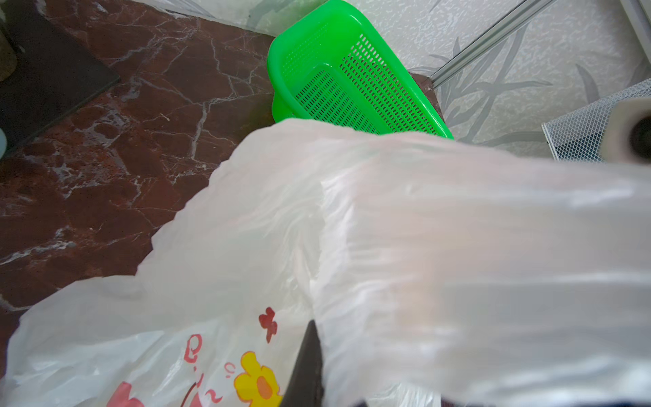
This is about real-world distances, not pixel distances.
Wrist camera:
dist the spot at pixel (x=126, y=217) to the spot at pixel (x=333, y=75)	40.7cm
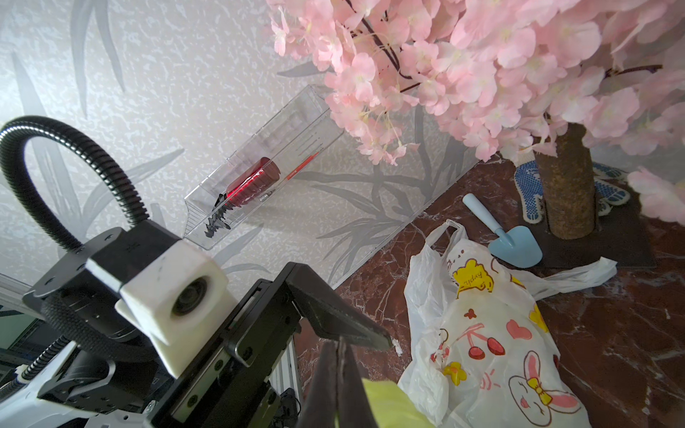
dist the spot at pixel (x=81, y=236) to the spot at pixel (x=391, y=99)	65.9cm
